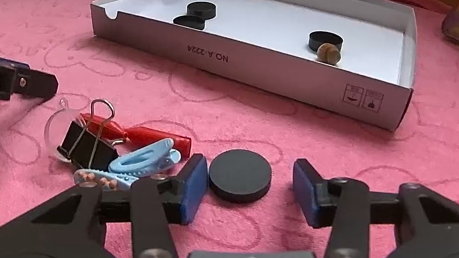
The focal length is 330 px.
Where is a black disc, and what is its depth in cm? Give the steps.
Pixel: (240, 174)
Edge pixels: (240, 149), (240, 203)
Size in the image = 203 - 149 = 54 px
True size ≈ 2.7 cm
Distance from the camera = focal length · true size / size in the image = 330 · 2.7 / 54 = 16.5 cm
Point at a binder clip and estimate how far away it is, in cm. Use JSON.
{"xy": [84, 149], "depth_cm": 16.0}
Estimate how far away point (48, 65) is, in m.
0.260
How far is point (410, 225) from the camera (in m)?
0.068
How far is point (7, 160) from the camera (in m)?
0.160
